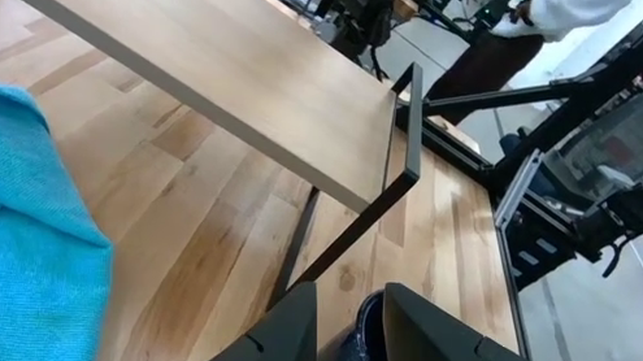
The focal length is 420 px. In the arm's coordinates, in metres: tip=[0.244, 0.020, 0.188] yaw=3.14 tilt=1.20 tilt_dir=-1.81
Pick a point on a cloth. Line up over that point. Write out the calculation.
Cloth: at (5, 248)
Where the gripper would land: below the picture
Error right in the picture ≈ -0.129 m
Error up in the picture ≈ 0.117 m
Picture right, in the arm's axes = (cos(yaw), sin(yaw)) = (cos(3.14), sin(3.14)) = (-1.000, 0.002)
Picture up, in the arm's axes = (-sin(yaw), cos(yaw)) = (-0.002, -1.000)
Move = error right × picture right + error up × picture up = -0.129 × (-1.000, 0.002) + 0.117 × (-0.002, -1.000) = (0.129, -0.117) m
Target = tip + move = (0.244, 0.020) + (0.129, -0.117) = (0.373, -0.097) m
Length of the move = √(0.129² + (-0.117)²) = 0.174 m
Lined up to begin with (within 0.02 m)? 0.174 ≥ 0.02, so no
